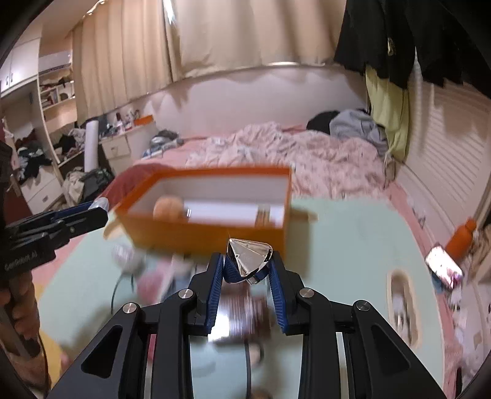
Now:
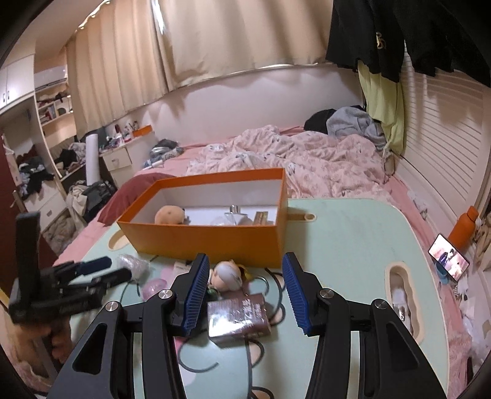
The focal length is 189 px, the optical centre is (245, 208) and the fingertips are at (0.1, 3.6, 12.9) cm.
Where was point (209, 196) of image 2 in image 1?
[208, 189]
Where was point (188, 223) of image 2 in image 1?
[188, 216]
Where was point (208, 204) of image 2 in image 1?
[207, 197]
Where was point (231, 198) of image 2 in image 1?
[231, 193]
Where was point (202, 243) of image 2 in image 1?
[202, 237]
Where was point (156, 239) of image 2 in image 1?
[154, 231]
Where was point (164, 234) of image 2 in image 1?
[162, 226]
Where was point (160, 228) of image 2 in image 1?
[158, 220]
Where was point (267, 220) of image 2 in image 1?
[269, 217]
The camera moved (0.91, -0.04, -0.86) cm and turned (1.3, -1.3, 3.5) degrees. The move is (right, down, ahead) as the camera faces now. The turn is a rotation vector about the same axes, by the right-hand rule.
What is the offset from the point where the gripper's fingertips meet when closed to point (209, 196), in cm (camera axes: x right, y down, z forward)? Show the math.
Same point in image 1: (208, 189)
Lens distortion: small
Corrected for the turn = (208, 189) rotated by (-1.3, 1.3, -3.5) degrees = (212, 196)
Shift in x = 212 − 209 = 3 px, too small to triangulate
Estimated depth ≈ 32.4 cm
Right of the camera ≈ -6.3 cm
Down from the camera ≈ -2.2 cm
From the fingertips = (right, down, depth) − fingertips = (-6.3, -2.2, 32.4) − (0.1, 3.6, 12.9) = (-6.4, -5.8, 19.5) cm
Between the fingers? no
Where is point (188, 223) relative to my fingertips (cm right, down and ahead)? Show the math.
Same point in image 1: (188, 216)
Lens distortion: small
Corrected for the turn = (188, 216) rotated by (-1.3, 1.3, -3.5) degrees = (193, 224)
Shift in x = 193 − 188 = 5 px, too small to triangulate
Estimated depth ≈ 31.2 cm
Right of the camera ≈ -9.7 cm
Down from the camera ≈ 2.6 cm
From the fingertips = (right, down, depth) − fingertips = (-9.7, 2.6, 31.2) − (0.1, 3.6, 12.9) = (-9.8, -1.0, 18.3) cm
Between the fingers? no
